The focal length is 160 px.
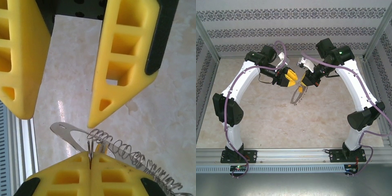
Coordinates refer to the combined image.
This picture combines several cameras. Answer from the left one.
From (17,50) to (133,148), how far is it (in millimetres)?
363

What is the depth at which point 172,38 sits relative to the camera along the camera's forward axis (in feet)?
1.428

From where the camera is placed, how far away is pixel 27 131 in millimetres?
453

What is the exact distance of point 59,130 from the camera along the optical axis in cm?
43.0

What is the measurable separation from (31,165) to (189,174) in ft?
1.240

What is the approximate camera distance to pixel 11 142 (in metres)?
0.454

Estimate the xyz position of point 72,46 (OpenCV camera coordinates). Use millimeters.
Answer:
(-82, -162, 502)

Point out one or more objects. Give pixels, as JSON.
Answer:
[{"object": "keyring", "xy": [135, 157]}]

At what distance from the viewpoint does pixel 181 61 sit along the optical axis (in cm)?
41.2

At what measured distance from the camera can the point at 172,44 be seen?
431 mm

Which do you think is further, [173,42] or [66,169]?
[173,42]

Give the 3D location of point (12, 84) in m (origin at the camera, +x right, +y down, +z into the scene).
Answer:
(-0.036, -0.006, 0.066)

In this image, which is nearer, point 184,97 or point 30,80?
point 30,80

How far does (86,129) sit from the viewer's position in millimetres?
416

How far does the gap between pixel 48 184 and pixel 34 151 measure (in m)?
0.419

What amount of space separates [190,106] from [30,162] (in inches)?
16.84

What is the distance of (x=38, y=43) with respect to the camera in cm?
8.4

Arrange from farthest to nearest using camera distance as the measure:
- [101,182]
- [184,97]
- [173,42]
[173,42]
[184,97]
[101,182]
